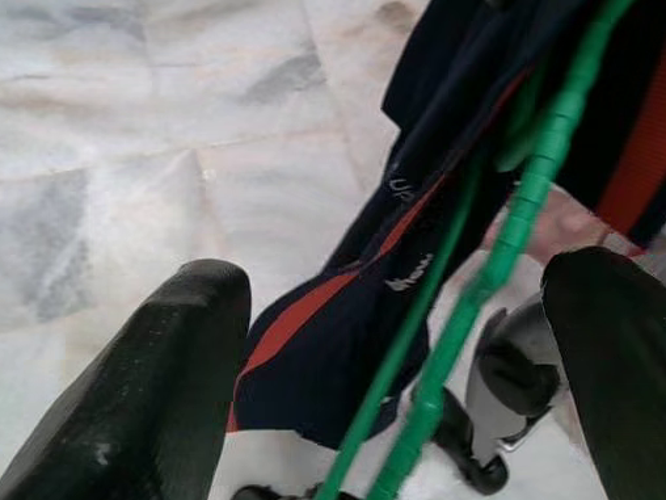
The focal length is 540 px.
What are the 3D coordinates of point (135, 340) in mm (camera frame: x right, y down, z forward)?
(-25, 11, 68)

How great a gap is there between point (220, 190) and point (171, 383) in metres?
0.843

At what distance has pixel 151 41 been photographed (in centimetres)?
98.1

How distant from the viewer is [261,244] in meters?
0.857

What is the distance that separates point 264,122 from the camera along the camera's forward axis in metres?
0.950

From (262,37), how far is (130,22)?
240mm

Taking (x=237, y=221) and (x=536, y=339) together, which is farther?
(x=237, y=221)

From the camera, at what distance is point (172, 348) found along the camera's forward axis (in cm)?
6.7

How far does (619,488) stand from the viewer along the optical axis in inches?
2.86

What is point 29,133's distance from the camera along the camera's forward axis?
0.873m

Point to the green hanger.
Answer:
(504, 240)

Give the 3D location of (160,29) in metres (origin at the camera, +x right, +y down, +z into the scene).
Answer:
(-0.319, -0.408, 0.994)

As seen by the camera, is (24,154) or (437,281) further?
(24,154)

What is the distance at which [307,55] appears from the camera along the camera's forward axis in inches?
40.38

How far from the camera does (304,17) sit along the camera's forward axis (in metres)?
1.064

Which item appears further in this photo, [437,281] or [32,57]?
[32,57]

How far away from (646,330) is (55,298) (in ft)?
2.720

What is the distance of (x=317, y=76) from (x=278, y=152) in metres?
0.192
